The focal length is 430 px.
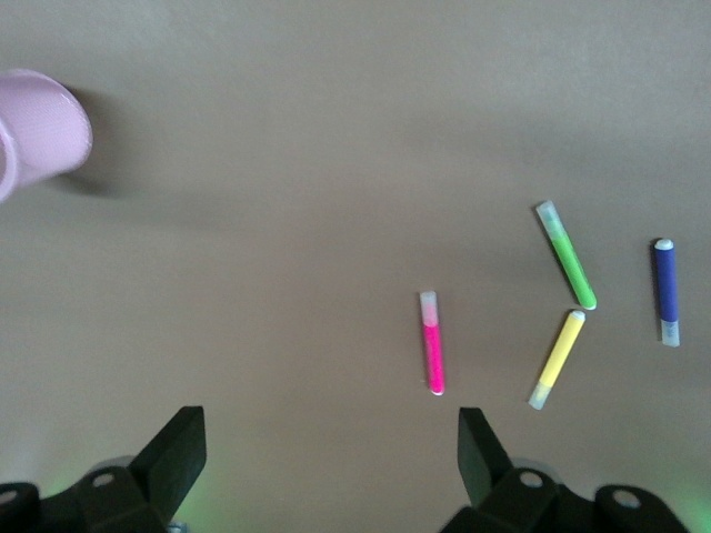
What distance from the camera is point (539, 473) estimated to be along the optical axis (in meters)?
0.105

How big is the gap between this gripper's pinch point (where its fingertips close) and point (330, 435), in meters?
0.393

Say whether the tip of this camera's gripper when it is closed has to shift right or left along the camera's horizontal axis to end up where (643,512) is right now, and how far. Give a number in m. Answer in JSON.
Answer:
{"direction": "right", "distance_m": 0.071}

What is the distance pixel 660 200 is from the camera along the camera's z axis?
0.405 m

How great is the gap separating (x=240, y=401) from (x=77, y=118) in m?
0.332

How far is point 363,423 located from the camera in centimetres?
52.3

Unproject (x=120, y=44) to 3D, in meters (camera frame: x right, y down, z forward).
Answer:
(-0.191, -0.182, 0.342)

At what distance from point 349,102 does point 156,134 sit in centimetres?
17.0

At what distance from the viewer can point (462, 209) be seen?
0.406 m

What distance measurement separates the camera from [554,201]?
40.4 cm

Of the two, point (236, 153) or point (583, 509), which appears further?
point (236, 153)

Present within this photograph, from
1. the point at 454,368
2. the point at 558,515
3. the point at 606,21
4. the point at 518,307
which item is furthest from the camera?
the point at 454,368

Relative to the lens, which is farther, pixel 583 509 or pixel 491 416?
pixel 491 416

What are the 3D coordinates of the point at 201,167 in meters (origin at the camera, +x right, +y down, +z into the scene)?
(-0.141, -0.094, 0.385)

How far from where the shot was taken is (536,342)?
474 mm

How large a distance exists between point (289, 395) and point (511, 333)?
0.858ft

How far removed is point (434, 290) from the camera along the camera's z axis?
44.4cm

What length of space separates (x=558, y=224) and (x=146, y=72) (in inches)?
15.21

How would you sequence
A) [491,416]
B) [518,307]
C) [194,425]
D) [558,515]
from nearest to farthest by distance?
[558,515], [194,425], [518,307], [491,416]

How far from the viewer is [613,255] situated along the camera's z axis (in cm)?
42.9

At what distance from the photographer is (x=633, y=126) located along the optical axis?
0.375m

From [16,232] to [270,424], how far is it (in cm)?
33.4

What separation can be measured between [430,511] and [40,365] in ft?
1.722

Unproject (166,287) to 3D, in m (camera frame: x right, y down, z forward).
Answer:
(-0.197, 0.016, 0.438)

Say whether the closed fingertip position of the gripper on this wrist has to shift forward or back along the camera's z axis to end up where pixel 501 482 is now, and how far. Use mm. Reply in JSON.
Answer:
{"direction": "back", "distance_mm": 58}

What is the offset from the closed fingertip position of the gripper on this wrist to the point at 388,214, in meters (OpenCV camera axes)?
(0.038, -0.116, 0.244)

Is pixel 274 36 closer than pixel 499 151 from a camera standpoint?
Yes
